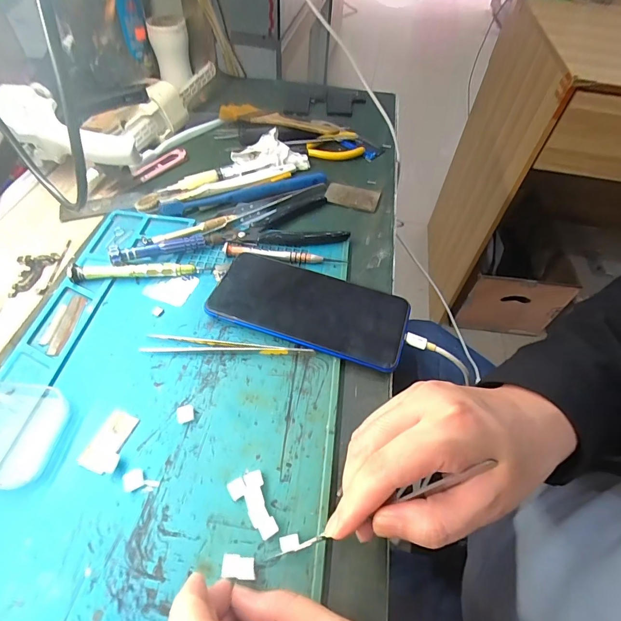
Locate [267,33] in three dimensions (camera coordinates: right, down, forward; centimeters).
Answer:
(-12.7, -81.7, 109.5)

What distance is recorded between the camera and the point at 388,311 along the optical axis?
31.1 cm

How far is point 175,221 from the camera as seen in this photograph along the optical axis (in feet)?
1.256

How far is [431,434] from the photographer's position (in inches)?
7.22

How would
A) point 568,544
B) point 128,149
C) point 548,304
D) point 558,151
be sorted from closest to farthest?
point 568,544 → point 128,149 → point 558,151 → point 548,304

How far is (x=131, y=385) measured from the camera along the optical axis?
273 mm

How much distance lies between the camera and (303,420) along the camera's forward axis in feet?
0.868

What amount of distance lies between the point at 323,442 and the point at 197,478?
0.085 m

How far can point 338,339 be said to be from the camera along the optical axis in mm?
293

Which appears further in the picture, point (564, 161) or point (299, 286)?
point (564, 161)

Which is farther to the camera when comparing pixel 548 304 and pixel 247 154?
pixel 548 304

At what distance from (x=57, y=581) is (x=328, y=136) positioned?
1.568 feet

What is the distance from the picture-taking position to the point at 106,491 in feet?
0.753

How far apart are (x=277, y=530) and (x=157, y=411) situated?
11.5 centimetres

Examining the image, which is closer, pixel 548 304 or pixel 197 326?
pixel 197 326

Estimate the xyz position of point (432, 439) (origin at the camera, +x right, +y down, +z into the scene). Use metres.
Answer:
(0.060, 0.063, 0.182)

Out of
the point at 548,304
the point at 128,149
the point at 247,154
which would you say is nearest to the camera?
the point at 128,149

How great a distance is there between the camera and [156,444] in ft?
0.818

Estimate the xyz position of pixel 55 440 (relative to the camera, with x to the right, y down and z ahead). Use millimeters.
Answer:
(-167, 86, 243)

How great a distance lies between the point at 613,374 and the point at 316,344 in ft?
0.639

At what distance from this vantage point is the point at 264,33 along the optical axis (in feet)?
3.611

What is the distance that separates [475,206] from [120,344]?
3.360 feet

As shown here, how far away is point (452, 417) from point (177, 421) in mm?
181
